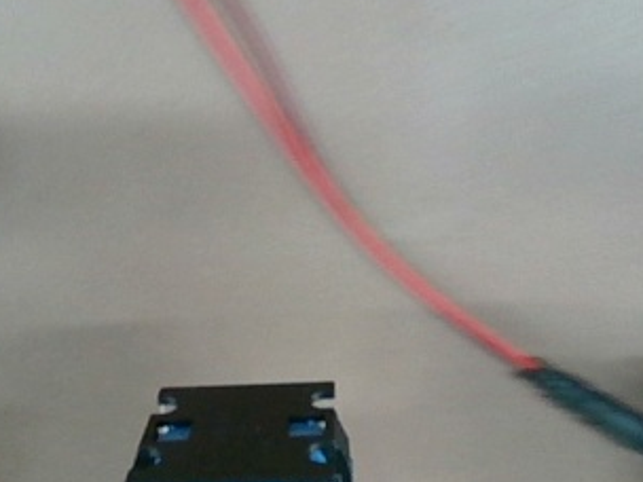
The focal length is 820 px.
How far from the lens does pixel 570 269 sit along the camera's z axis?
0.227 meters

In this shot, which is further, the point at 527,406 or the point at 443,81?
the point at 527,406

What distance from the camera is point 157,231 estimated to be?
0.221 metres

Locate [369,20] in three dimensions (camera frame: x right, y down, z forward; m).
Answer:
(0.012, -0.056, 0.211)

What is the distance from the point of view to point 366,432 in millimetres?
236

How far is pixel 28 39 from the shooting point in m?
0.209

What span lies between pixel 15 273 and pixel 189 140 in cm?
6.1

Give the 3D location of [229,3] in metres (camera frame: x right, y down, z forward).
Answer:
(-0.023, -0.059, 0.208)

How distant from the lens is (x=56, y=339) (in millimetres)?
227

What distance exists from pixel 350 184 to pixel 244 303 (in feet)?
0.143

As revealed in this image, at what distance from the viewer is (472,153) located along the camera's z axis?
0.719ft

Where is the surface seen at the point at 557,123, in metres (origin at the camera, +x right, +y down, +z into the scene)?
(0.062, -0.031, 0.218)

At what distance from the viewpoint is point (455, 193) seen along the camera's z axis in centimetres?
22.1

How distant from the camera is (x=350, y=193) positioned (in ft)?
0.723

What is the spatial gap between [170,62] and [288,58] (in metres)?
0.030

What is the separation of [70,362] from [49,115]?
69mm

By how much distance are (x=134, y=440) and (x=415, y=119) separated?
0.397ft

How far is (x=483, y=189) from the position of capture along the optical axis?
222 millimetres

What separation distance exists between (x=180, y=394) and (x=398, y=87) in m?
0.103

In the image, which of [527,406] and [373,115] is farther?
[527,406]
